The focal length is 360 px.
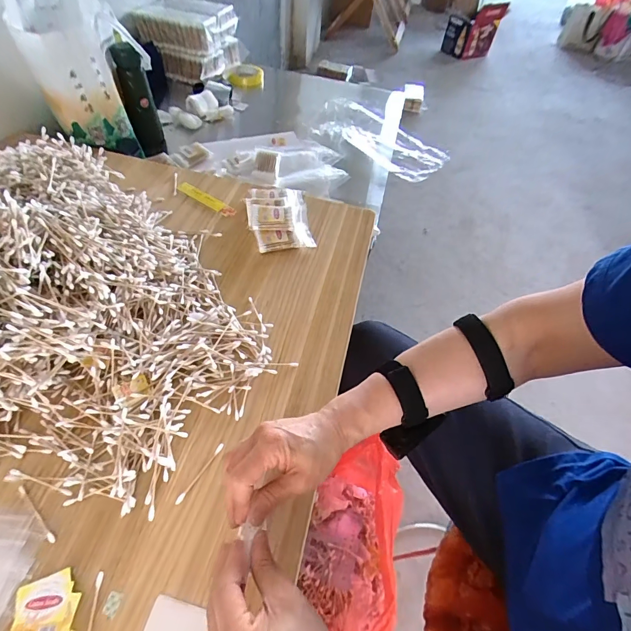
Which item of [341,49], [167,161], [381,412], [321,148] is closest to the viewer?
[381,412]

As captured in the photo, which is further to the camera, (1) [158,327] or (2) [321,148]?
(2) [321,148]

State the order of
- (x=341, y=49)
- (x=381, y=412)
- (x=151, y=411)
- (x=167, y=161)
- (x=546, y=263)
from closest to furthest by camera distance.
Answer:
1. (x=381, y=412)
2. (x=151, y=411)
3. (x=167, y=161)
4. (x=546, y=263)
5. (x=341, y=49)

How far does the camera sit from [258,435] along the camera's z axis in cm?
33.9

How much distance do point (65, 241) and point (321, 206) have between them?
467 millimetres

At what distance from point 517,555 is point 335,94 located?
4.530 feet

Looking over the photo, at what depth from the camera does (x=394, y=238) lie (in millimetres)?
1511

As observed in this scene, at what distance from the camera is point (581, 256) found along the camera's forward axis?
59.34 inches

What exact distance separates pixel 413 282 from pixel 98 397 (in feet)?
3.98

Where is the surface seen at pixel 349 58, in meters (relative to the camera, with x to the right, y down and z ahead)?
(0.214, -1.609, 2.254)

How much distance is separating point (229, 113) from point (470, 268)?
1.07 metres

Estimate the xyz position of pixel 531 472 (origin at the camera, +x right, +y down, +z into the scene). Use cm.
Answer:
(25.1, 18.3, 41.8)

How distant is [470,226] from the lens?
64.71 inches

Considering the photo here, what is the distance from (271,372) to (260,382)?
1.9 cm

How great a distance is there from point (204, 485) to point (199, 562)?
0.241ft

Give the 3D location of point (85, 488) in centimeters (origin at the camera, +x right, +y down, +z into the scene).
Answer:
(-25.2, 18.9, 39.4)

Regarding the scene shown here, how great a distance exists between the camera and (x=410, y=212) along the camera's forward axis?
1629mm

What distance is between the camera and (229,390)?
1.556 feet

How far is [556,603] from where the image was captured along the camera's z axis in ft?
1.02

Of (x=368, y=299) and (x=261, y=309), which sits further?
(x=368, y=299)

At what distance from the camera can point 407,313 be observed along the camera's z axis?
1342 millimetres

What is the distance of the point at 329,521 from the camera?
2.622 feet

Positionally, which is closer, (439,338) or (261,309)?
(439,338)
